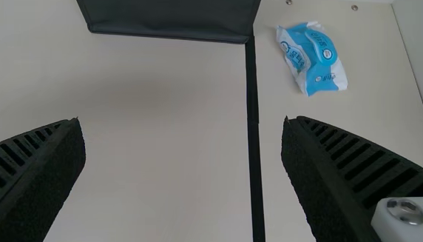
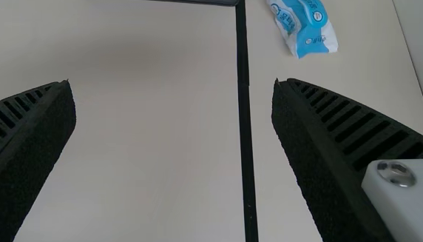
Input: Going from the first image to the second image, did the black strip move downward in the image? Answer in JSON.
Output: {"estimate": "no"}
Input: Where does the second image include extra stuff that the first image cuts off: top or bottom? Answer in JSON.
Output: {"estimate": "bottom"}
